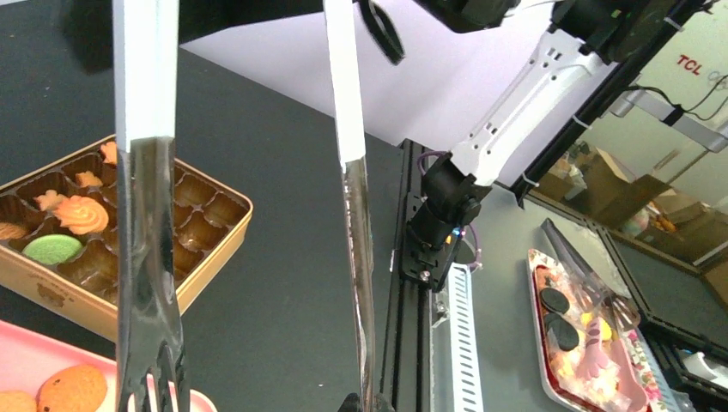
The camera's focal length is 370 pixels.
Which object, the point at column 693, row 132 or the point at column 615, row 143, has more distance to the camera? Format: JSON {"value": "point at column 615, row 143"}
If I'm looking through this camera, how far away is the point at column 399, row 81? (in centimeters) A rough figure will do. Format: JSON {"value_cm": 77}
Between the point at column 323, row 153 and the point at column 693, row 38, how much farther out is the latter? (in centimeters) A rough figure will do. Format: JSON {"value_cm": 130}
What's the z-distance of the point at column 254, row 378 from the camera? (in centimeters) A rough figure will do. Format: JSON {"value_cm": 35}
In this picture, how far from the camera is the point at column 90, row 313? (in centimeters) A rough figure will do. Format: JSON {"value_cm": 30}
